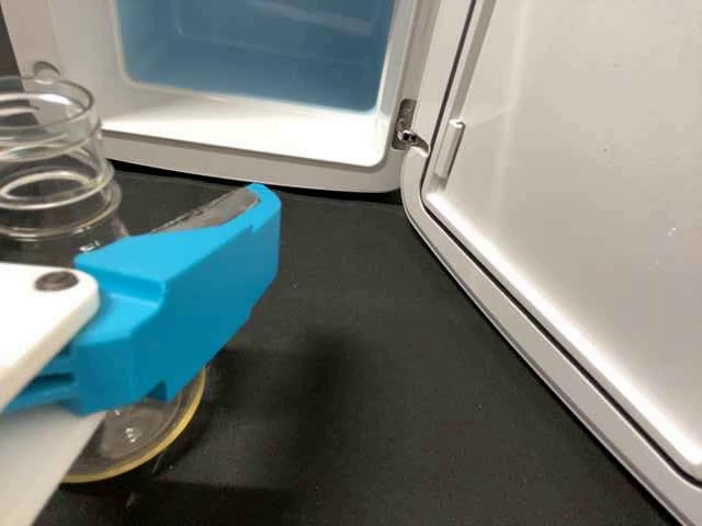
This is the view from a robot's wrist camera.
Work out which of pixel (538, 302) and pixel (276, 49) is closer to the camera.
Pixel (538, 302).
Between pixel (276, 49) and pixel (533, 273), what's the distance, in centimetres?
36.9 centimetres.
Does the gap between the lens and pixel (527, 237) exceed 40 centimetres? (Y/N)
N.
